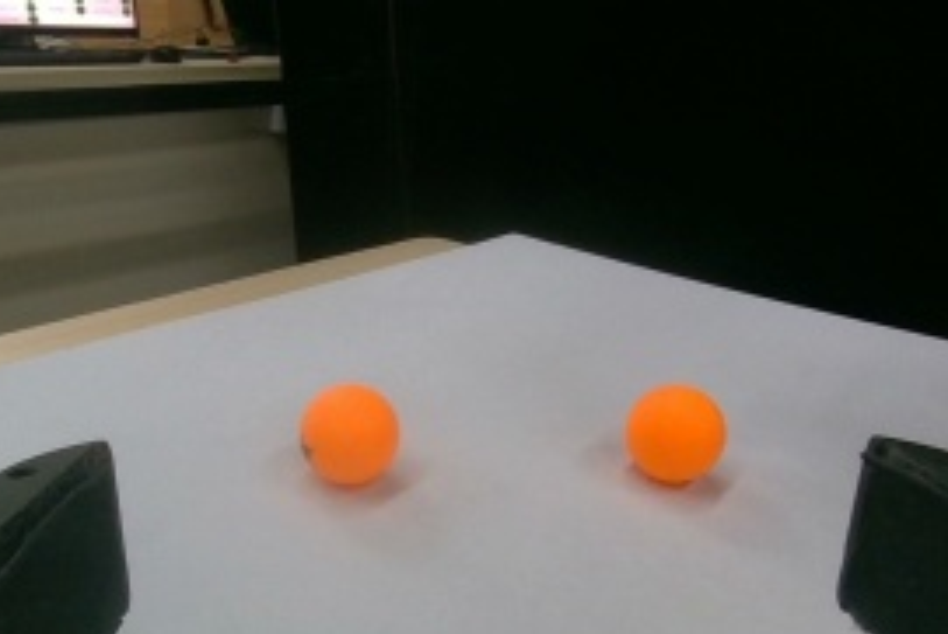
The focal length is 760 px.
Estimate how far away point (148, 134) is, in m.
1.53
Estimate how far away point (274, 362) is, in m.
0.41
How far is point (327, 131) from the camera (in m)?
1.38
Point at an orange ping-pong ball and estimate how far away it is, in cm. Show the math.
Location: (351, 429)
Opposite edges: (349, 383), (349, 485)
Apparent size = 485 - 383 = 102 px
True size: about 4.0 cm
Depth = focal length * true size / apparent size = 760 * 4.0 / 102 = 29.8 cm
